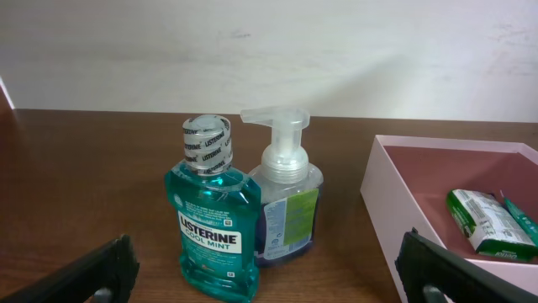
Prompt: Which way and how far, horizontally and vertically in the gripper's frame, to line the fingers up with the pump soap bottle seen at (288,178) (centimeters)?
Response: 1.7 cm right, then 4.9 cm down

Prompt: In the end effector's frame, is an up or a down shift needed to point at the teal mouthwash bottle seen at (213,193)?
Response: down

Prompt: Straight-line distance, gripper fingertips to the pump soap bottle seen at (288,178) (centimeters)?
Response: 13.7 cm

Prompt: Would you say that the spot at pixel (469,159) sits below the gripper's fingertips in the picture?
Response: no

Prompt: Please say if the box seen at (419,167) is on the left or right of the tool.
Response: right

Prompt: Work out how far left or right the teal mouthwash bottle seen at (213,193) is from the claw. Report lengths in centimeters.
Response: 3.7 cm left

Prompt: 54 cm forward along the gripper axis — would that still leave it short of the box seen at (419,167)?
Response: no

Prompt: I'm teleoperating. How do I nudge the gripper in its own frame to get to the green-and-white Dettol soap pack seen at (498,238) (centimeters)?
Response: 24.5 cm right, then 13.8 cm down, then 14.9 cm forward

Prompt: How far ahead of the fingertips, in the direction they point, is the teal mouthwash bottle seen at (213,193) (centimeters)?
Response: 8.4 cm

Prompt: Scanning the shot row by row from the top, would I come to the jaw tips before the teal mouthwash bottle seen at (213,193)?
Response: no

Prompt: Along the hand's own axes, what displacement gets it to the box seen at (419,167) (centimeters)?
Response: 20.2 cm right, then 10.9 cm down, then 25.1 cm forward

